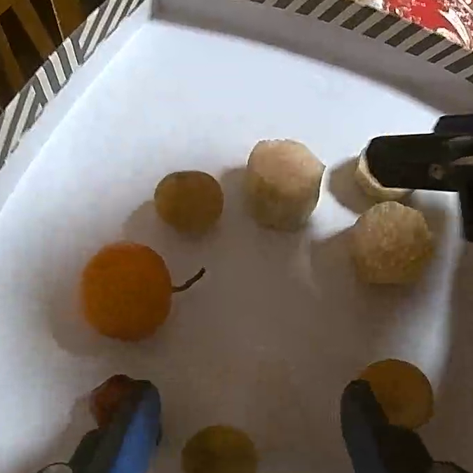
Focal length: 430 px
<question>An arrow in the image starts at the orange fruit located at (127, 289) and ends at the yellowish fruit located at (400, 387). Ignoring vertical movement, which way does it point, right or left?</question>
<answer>Right.</answer>
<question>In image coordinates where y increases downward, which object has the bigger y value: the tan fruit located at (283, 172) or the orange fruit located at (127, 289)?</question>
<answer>The orange fruit.</answer>
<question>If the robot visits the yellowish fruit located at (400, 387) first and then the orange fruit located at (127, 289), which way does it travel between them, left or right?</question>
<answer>Left.</answer>
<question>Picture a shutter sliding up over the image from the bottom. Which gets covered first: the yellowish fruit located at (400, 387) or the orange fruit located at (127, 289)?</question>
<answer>The yellowish fruit.</answer>
